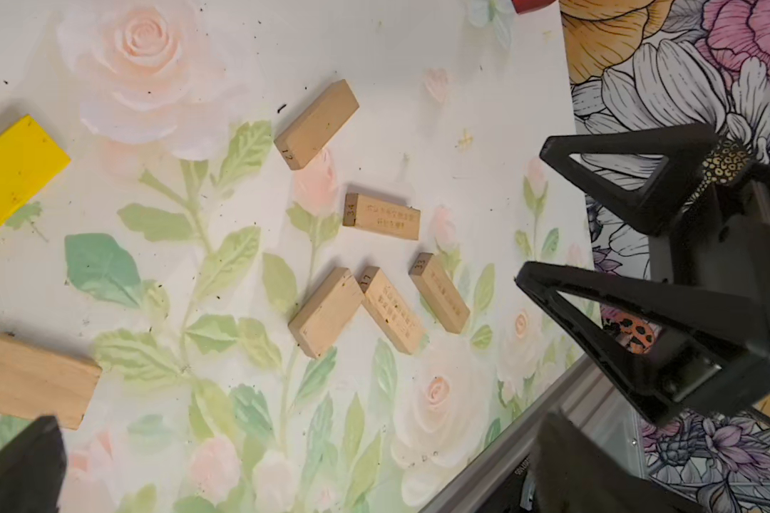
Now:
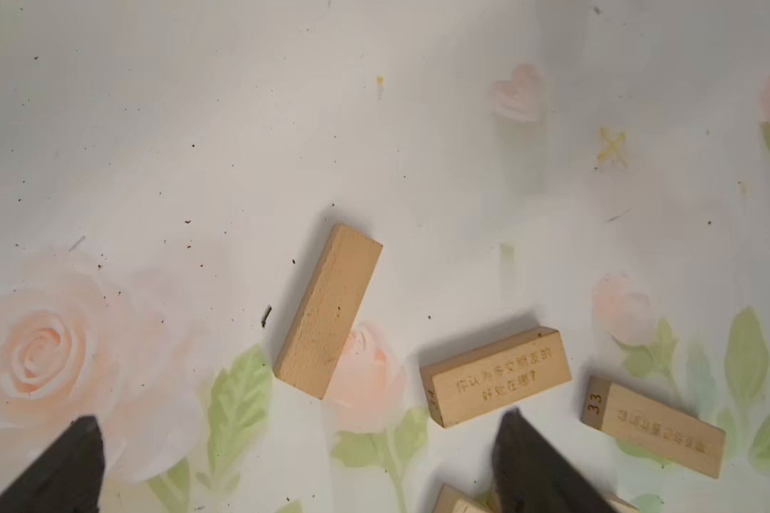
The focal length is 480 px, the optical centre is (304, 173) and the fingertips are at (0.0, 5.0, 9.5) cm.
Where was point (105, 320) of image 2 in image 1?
[192, 44]
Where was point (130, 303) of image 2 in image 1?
[210, 45]
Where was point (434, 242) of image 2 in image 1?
[376, 128]
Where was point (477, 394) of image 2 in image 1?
[375, 217]
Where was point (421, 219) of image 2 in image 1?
[374, 111]
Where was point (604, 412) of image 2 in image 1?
[424, 269]
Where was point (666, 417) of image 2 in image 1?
[449, 288]
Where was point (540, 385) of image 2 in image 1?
[403, 234]
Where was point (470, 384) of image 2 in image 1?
[374, 210]
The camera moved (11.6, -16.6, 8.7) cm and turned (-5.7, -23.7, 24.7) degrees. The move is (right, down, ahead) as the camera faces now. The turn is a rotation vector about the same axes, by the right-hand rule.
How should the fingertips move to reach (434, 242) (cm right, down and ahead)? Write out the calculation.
Same point in image 1: (376, 128)
Lens distortion: small
Without the rotation = (376, 128) rotated by (5.7, 23.7, -24.7) degrees = (559, -9)
Disparity in y = -9 − 242 = -251 px
Pixels from centre = -9 − 173 = -182 px
Depth = (focal length × move down − pixels from centre × move ahead) / disparity = (480 × (-16.6) − (-182) × 8.7) / (-251) = (-7968 − (-1583.4)) / (-251) = -6384.6 / (-251) = 25.4 cm
Right of the camera ≈ 6.9 cm
Down from the camera ≈ 3.4 cm
From the fingertips = (right, down, depth) − fingertips = (6.9, 3.4, 25.4) − (0.0, 5.0, 9.5) = (6.9, -1.6, 15.9) cm
Between the fingers? no
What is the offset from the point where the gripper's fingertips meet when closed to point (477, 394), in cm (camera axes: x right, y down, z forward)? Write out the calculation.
Same point in image 1: (375, 217)
Lens distortion: small
Without the rotation = (375, 217) rotated by (5.7, 23.7, -24.7) degrees = (602, 86)
Disparity in y = 86 − 394 = -308 px
Pixels from centre = 86 − 173 = -87 px
Depth = (focal length × move down − pixels from centre × move ahead) / disparity = (480 × (-16.6) − (-87) × 8.7) / (-308) = (-7968 − (-756.9)) / (-308) = -7211.1 / (-308) = 23.4 cm
Right of the camera ≈ 8.5 cm
Down from the camera ≈ 10.1 cm
From the fingertips = (right, down, depth) − fingertips = (8.5, 10.1, 23.4) − (0.0, 5.0, 9.5) = (8.5, 5.1, 13.9) cm
Between the fingers? no
